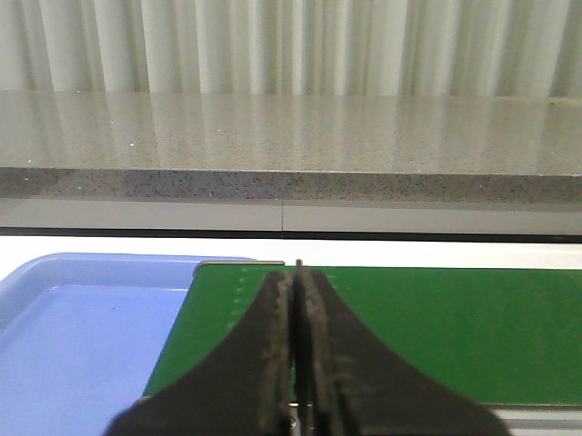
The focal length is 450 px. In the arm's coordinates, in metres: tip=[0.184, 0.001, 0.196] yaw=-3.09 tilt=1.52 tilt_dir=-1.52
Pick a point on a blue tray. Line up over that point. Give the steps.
Blue tray: pixel (82, 326)
Where the gripper would land: below the picture
Error right in the picture ≈ -0.190 m
Error up in the picture ≈ 0.243 m
Picture right, in the arm's axes = (cos(yaw), sin(yaw)) = (cos(-3.09), sin(-3.09)) = (-0.999, -0.052)
Picture up, in the arm's axes = (-sin(yaw), cos(yaw)) = (0.052, -0.999)
Move = error right * picture right + error up * picture up = -0.190 * (-0.999, -0.052) + 0.243 * (0.052, -0.999) = (0.202, -0.233) m
New position = tip + move = (0.184, 0.001) + (0.202, -0.233) = (0.386, -0.232) m
Distance to move = sqrt(0.202^2 + (-0.233)^2) = 0.308 m
Already lined up (within 0.02 m)? 0.308 >= 0.02, so no
